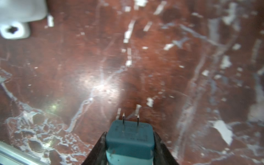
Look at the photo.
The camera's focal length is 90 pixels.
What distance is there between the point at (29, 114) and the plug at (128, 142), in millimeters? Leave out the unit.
134
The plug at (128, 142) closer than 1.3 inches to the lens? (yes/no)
no
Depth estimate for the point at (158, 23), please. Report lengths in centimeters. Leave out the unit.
7.5
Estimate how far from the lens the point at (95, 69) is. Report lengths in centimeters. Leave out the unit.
9.1
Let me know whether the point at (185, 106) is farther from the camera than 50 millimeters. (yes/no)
yes
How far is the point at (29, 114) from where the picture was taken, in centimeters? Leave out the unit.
11.8
